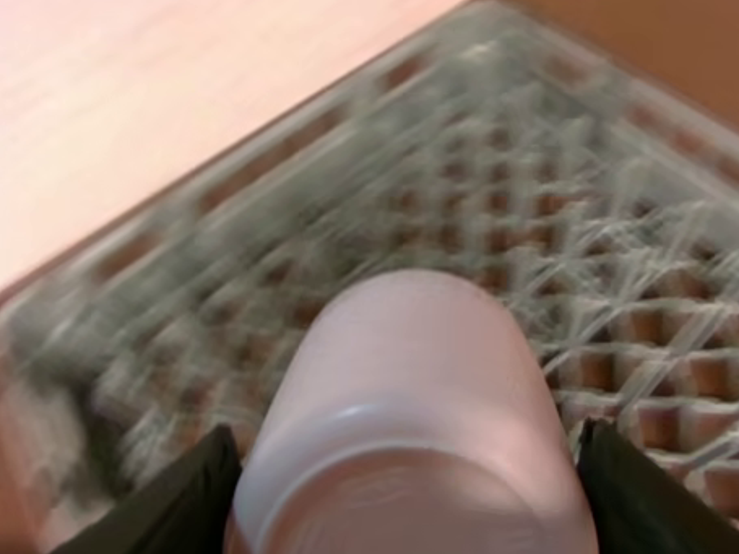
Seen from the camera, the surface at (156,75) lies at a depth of 18.5 inches.
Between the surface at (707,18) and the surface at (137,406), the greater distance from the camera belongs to the surface at (707,18).
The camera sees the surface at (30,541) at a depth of 15.7 inches.
